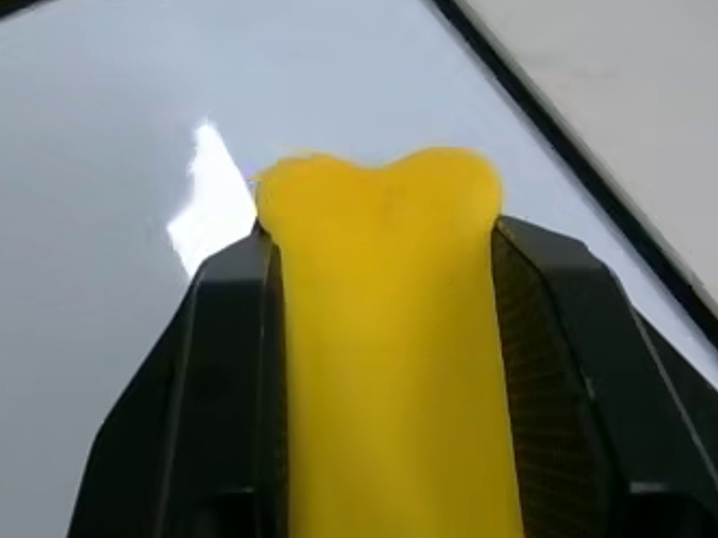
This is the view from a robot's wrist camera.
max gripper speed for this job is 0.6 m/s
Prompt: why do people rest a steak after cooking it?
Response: resting helps the meat hold on to its juices when you cut it.

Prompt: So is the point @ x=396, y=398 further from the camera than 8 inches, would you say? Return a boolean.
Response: false

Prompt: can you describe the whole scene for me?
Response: two dark gripper fingers come up from the bottom of the view with a smooth yellow object between them. behind them is a glossy, pale bluish-grey surface with a bright reflection on the left. a dark strip runs diagonally across the upper right, with a beige area beyond it.

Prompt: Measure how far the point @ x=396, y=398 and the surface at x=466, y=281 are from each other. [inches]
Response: about 0.6 inches

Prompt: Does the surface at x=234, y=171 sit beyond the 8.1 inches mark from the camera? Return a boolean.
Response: false

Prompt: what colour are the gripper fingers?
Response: the gripper fingers are black.

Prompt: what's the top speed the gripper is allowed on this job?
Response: the gripper's top speed is 0.6 m/s.

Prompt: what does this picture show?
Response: it shows a yellow object with a wavy top edge between two black gripper fingers, over a shiny pale surface.

